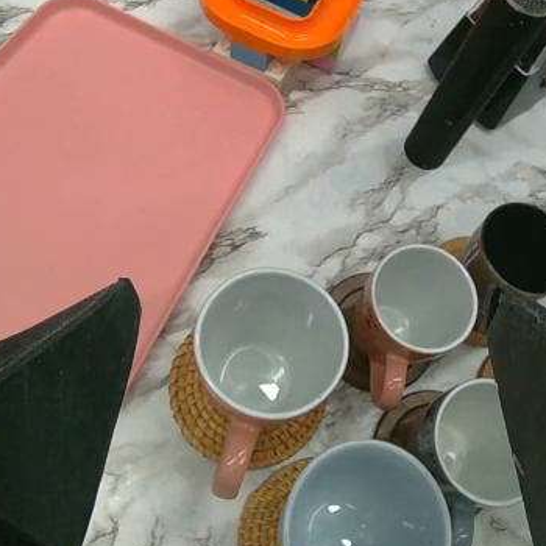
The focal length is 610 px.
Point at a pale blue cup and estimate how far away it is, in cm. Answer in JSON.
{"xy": [365, 521], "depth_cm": 35.4}
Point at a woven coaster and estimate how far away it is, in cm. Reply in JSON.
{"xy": [202, 423], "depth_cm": 39.4}
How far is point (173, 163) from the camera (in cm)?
47.4
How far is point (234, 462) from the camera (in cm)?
30.8
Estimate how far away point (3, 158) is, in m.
0.444
